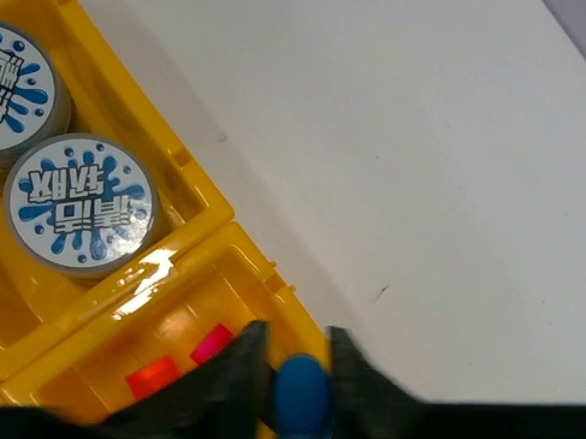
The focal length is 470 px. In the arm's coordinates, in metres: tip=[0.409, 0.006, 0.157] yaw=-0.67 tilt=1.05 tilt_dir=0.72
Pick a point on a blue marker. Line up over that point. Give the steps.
Blue marker: pixel (302, 384)
Spot straight below the gripper: (234, 343)
Error right in the picture ~ -0.004 m
Error up in the picture ~ -0.013 m
Picture right, in the arm's axes = (cos(yaw), sin(yaw)) = (cos(-0.67), sin(-0.67)) = (0.784, -0.621)
Picture up, in the arm's axes = (-sin(yaw), cos(yaw)) = (0.621, 0.784)
Move = error right * picture right + error up * picture up = -0.004 * (0.784, -0.621) + (-0.013) * (0.621, 0.784) = (-0.011, -0.008) m
New position = tip + move = (0.409, 0.006) + (-0.011, -0.008) = (0.398, -0.002) m
Distance to move = sqrt((-0.011)**2 + (-0.008)**2) = 0.014 m
Already lined up (within 0.02 m)? 0.014 < 0.02, so yes
